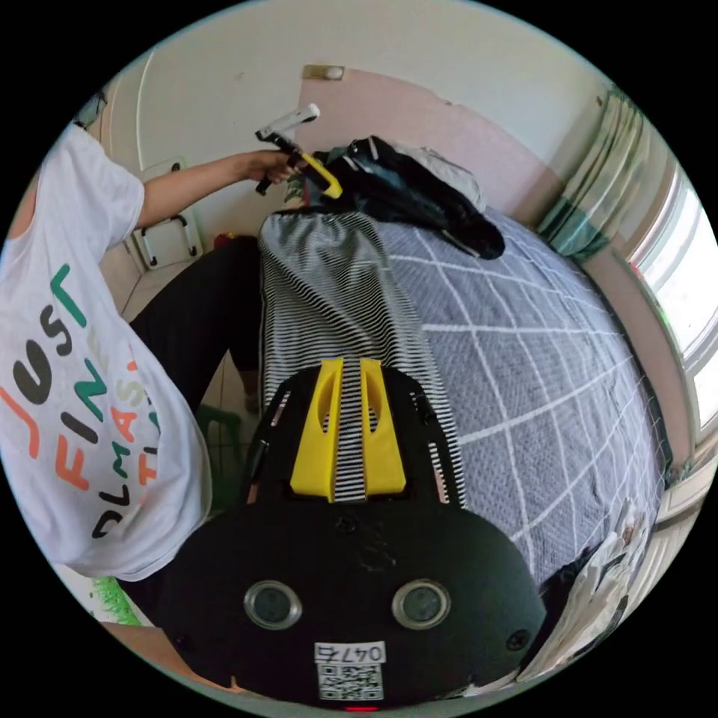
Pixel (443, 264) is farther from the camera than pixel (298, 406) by 30.1 cm.
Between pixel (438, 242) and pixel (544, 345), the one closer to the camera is pixel (544, 345).
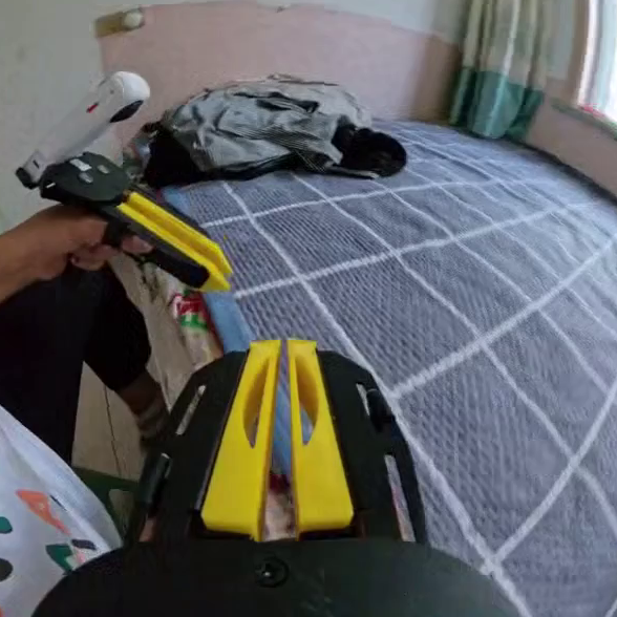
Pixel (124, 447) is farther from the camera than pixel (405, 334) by 29.4 cm.
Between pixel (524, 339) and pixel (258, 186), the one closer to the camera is pixel (524, 339).
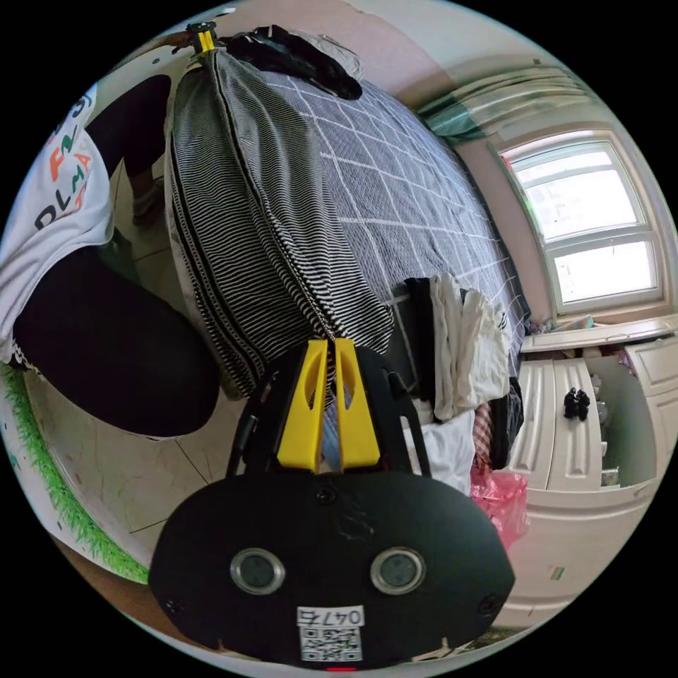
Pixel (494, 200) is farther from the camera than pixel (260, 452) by 92.7 cm.
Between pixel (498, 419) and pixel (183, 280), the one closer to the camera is pixel (183, 280).
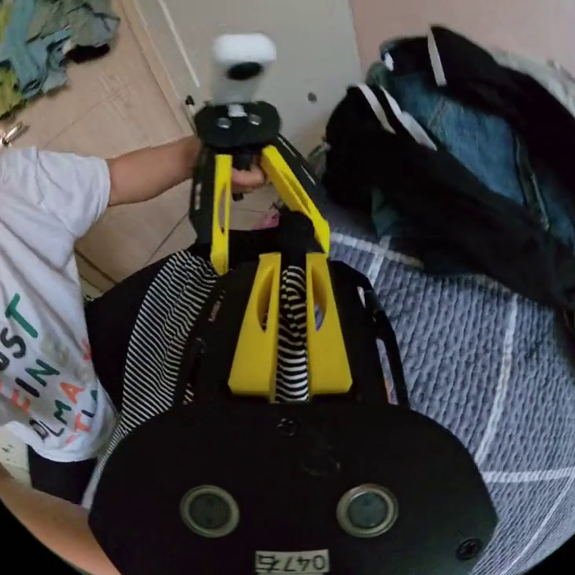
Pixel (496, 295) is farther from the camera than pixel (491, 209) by 3.6 cm.
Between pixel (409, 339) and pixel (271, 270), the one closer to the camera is pixel (271, 270).
